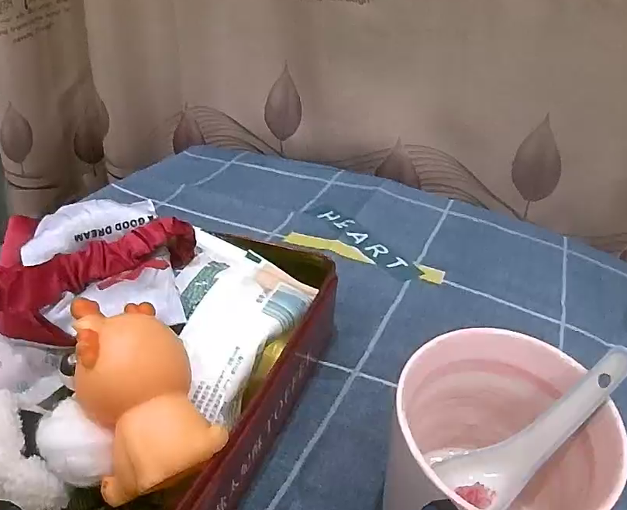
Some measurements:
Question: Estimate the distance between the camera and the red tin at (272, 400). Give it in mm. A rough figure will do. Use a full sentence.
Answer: The camera sees the red tin at (272, 400) at a depth of 203 mm.

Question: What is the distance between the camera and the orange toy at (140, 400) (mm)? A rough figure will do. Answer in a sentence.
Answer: The distance between the camera and the orange toy at (140, 400) comes out to 159 mm.

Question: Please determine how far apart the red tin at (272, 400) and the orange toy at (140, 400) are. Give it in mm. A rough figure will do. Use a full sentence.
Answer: Measured in 3D, the distance from the red tin at (272, 400) to the orange toy at (140, 400) is 64 mm.

